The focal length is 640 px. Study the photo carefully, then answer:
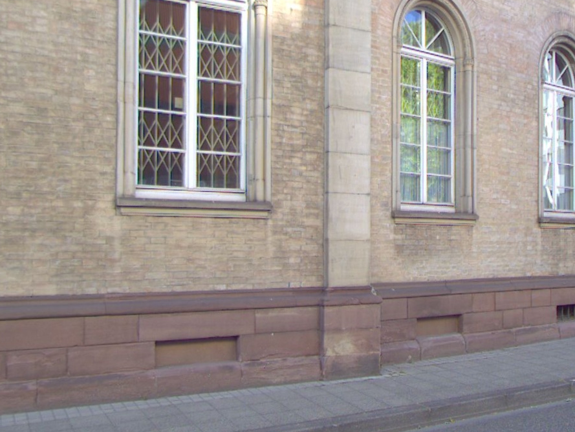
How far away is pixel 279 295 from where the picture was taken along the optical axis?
6.61 metres

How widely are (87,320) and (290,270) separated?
2079 mm

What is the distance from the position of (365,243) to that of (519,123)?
11.2ft

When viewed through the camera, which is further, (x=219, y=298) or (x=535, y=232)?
(x=535, y=232)

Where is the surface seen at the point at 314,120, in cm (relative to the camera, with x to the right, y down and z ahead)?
(31, -100, 696)

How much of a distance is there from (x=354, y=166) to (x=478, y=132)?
8.61ft

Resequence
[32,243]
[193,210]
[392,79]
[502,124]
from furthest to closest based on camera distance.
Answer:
[502,124]
[392,79]
[193,210]
[32,243]

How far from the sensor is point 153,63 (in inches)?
265

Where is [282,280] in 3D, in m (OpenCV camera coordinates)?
(-0.04, 0.65, 6.76)

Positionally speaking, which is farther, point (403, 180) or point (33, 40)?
point (403, 180)

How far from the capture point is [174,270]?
6.28m

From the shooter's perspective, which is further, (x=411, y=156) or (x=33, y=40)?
(x=411, y=156)

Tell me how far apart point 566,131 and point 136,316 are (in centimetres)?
782

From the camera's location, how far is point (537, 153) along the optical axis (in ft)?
31.1

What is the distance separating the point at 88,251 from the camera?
599 cm

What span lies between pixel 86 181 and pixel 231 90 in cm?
189

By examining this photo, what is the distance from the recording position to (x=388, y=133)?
7.78m

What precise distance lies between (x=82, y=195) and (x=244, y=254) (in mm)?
1655

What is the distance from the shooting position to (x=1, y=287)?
18.6ft

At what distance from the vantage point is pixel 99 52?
6.04 metres

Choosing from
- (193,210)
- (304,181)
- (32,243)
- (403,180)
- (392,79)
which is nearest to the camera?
(32,243)

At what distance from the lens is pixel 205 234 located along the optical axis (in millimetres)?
6414

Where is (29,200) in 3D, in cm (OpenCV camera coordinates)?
(-226, -13, 579)
